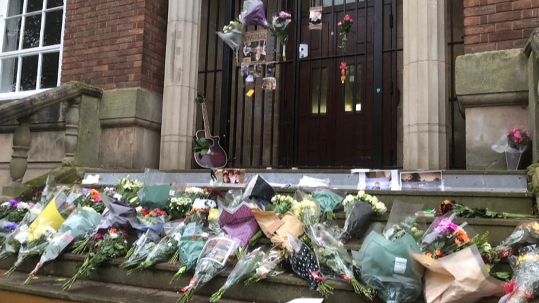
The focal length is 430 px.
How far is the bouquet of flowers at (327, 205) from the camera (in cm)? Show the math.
Opposite edges: (312, 197), (343, 197)
Actual size: about 27.1 cm
Size in pixels = 343 - 312 = 31 px
Distance = focal length * actual size / size in pixels = 430 * 27.1 / 31 = 375.9 cm
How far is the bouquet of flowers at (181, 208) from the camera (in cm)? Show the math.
Opposite edges: (167, 208), (191, 208)
Actual size: about 22.8 cm
Size in pixels = 191 - 167 = 24 px
Distance = focal length * actual size / size in pixels = 430 * 22.8 / 24 = 408.5 cm
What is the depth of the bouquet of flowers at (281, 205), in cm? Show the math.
Opposite edges: (266, 205), (292, 205)
Actual size: about 23.1 cm
Size in pixels = 292 - 266 = 26 px
Distance = focal length * actual size / size in pixels = 430 * 23.1 / 26 = 382.0 cm
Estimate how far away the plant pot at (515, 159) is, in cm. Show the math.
Opposite edges: (514, 148), (514, 170)
Actual size: about 21.9 cm
Size in pixels = 170 - 148 = 22 px
Distance = focal length * actual size / size in pixels = 430 * 21.9 / 22 = 428.0 cm
